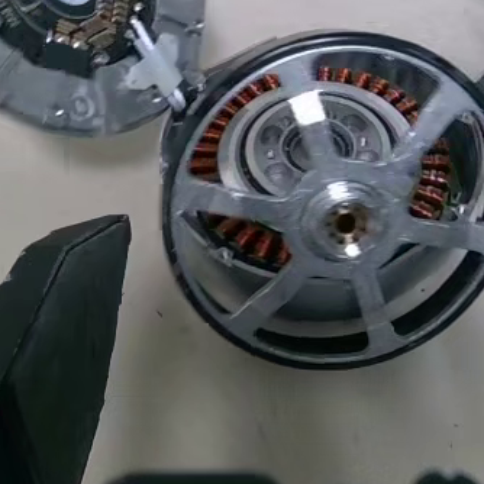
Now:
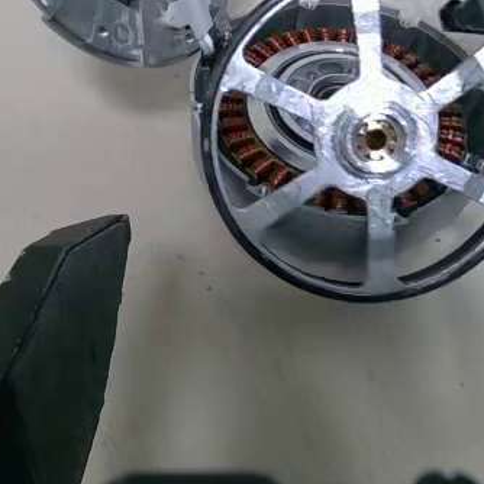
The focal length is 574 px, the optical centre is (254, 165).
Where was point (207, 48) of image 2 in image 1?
[178, 103]
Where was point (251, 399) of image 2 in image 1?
[223, 458]
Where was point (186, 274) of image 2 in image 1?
[157, 330]
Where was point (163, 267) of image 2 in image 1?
[134, 323]
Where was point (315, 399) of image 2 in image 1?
[287, 456]
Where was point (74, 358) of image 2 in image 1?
on the gripper
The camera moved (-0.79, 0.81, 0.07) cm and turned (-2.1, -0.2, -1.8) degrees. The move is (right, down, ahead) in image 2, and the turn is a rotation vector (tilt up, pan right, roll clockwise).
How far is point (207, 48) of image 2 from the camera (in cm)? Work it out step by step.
Same point in image 1: (178, 103)
Lens distortion: small
Corrected for the turn = (178, 103) rotated by (2.1, 0.2, 1.8) degrees = (182, 79)
Disparity in y = 79 - 48 = 31 px
Pixels from centre = 79 - 165 = -86 px
Depth = (focal length * move down - pixels from centre * move ahead) / disparity = (574 * 0.81 - (-86) * 0.07) / 31 = (464.94 - (-6.02)) / 31 = 470.96 / 31 = 15.2 cm
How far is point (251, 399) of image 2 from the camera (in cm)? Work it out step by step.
Same point in image 1: (223, 458)
Lens distortion: small
Corrected for the turn = (223, 458) rotated by (2.1, 0.2, 1.8) degrees = (217, 431)
Disparity in x = 217 - 251 = -34 px
Pixels from centre = 217 - 254 = -37 px
Depth = (focal length * move right - pixels from centre * move ahead) / disparity = (574 * (-0.79) - (-37) * 0.07) / (-34) = (-453.46 - (-2.59)) / (-34) = -450.87 / (-34) = 13.3 cm
